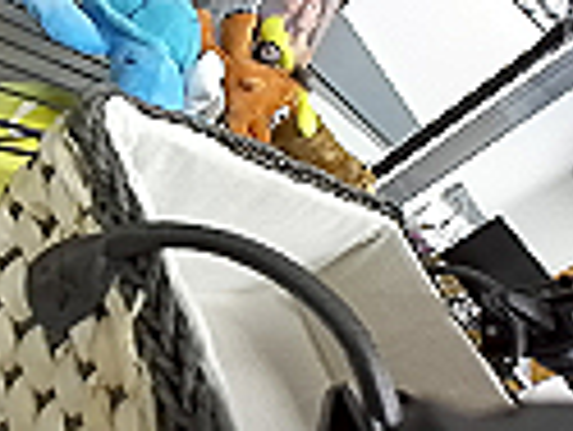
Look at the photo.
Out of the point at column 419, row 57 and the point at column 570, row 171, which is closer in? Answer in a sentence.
The point at column 419, row 57 is nearer.
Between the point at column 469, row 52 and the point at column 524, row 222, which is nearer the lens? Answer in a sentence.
The closer one is the point at column 469, row 52.
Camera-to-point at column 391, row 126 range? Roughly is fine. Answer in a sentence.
It's about 1.3 metres away.
